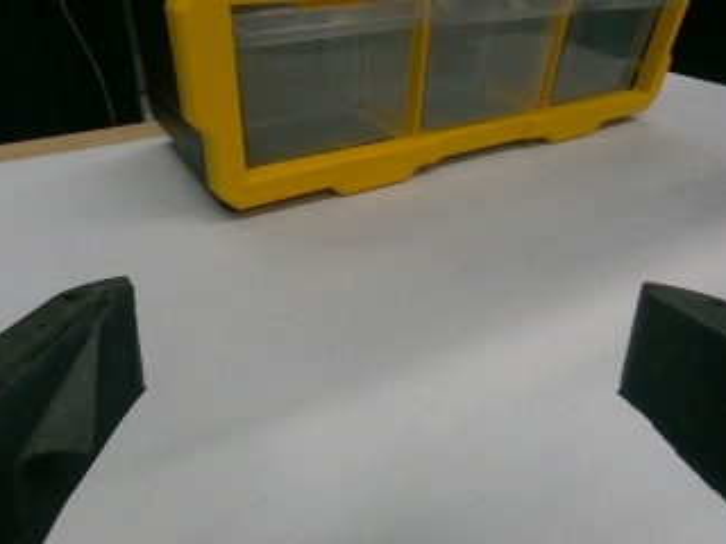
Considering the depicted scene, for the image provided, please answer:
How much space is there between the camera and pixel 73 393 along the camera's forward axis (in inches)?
2.60

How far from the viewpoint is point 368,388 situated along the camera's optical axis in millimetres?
184

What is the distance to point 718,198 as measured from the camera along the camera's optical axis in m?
0.328

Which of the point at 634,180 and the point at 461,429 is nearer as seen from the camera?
the point at 461,429

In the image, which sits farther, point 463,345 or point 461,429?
point 463,345

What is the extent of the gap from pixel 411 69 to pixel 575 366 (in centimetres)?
19.5

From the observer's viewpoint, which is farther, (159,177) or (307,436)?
(159,177)

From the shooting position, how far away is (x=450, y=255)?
26.0 centimetres

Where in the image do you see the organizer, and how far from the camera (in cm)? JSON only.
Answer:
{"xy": [418, 91], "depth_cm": 30.5}

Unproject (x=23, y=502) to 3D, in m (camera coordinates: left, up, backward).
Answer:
(0.041, -0.028, -0.056)

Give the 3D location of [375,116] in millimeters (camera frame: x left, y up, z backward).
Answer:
(-7, 95, -301)

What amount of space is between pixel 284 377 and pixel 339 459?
0.132 ft

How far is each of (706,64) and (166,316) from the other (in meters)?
1.209

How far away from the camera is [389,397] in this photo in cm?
18.0

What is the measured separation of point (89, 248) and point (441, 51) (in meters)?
0.235

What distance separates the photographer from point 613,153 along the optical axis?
383 millimetres

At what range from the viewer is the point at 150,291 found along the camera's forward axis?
222mm

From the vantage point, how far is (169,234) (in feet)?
0.864
